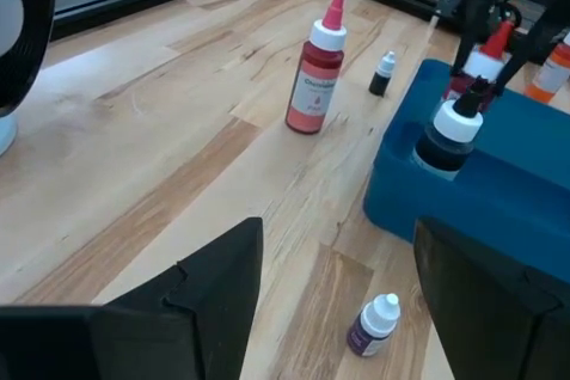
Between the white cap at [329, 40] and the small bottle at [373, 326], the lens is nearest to the small bottle.
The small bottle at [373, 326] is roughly 1.8 cm across.
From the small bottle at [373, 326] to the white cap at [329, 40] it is 20.7 cm.
